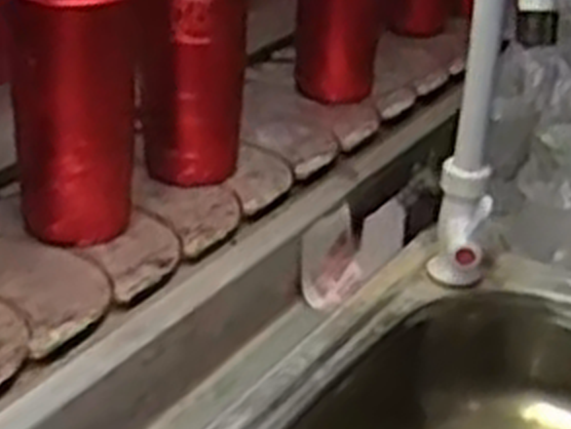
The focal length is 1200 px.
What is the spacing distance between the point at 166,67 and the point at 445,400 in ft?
1.114

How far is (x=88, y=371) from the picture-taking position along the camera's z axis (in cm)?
73.2

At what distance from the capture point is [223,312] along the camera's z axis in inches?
33.09

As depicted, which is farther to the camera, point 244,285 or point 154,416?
point 244,285

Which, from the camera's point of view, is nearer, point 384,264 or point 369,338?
point 369,338

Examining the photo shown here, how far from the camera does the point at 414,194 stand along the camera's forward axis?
100.8 centimetres

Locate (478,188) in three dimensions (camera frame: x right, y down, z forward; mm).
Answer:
(138, -19, 849)

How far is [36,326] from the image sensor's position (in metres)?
0.771

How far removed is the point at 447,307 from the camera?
0.870 meters

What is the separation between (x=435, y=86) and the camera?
3.838 ft

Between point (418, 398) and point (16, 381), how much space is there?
34.5 cm

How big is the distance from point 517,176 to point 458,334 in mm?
144

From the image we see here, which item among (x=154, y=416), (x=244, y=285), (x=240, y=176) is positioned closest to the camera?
(x=154, y=416)

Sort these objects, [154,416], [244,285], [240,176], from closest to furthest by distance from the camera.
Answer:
[154,416] → [244,285] → [240,176]

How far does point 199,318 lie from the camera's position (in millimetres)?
809

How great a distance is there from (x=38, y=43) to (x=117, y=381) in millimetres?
240

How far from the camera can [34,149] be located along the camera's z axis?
86.4 centimetres

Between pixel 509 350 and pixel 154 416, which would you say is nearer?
pixel 154 416

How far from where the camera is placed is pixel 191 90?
3.080 ft

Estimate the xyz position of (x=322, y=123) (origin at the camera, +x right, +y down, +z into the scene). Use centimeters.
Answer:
(3.5, -8.4, 111.5)

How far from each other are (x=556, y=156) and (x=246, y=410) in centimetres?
33.5

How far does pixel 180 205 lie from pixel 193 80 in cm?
9.7

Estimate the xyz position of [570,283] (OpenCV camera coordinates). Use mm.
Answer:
(217, 53, 896)
